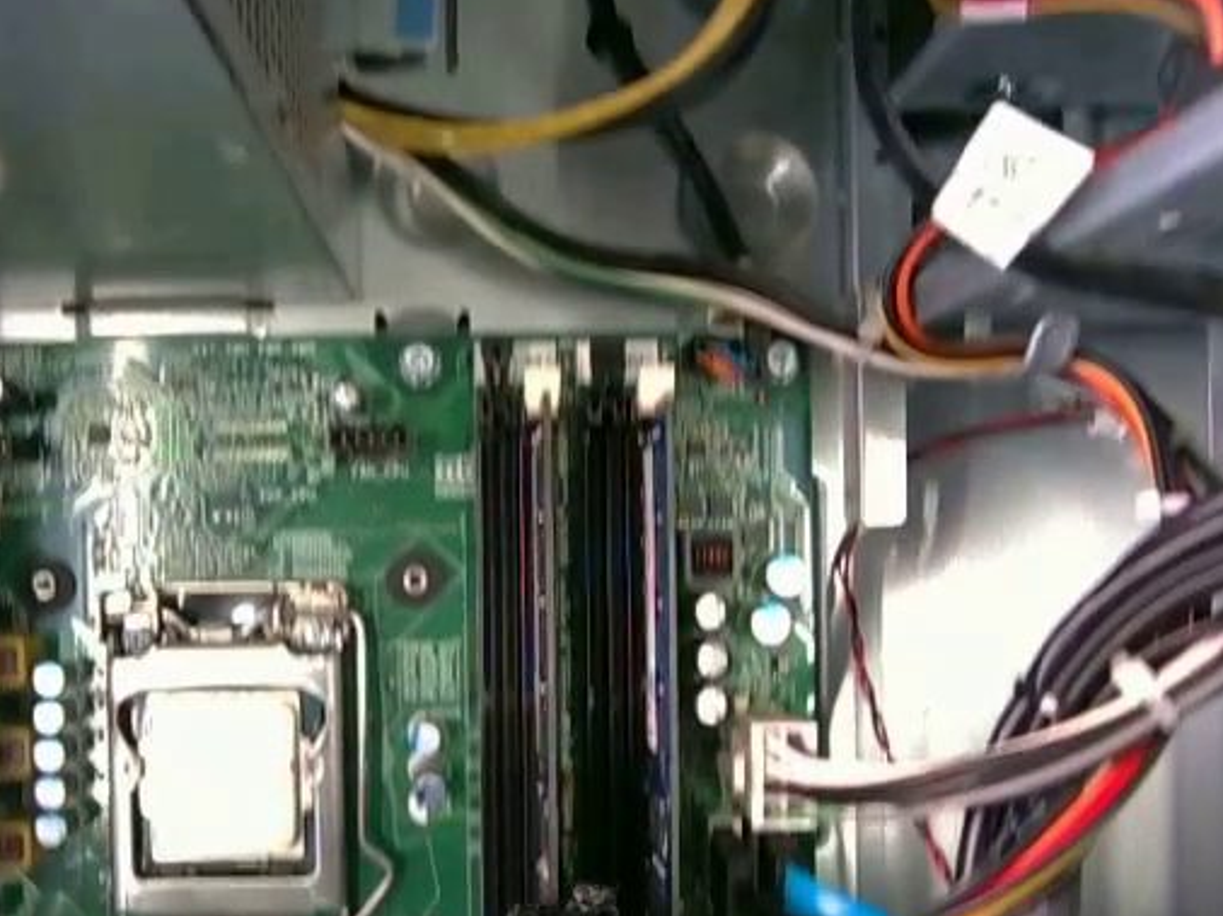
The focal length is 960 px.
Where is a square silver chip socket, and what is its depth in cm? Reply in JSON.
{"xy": [223, 786], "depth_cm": 18.8}
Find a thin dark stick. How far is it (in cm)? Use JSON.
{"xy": [648, 632], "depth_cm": 17.6}
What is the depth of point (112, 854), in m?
0.188
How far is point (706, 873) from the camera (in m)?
0.189
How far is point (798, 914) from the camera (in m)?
0.162
